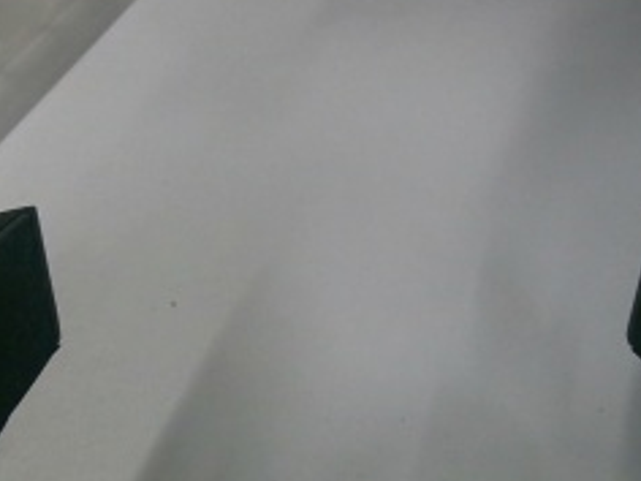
So how far away from us is point (259, 188) in this picture? Answer in inches. Leave out the unit.

6.1

So how far away from us is point (525, 248) in this picture? Answer in inches. Leave out the unit.

5.6

So how far away from us is point (33, 251) in this picture? Answer in inches. Leave out the unit.

3.3

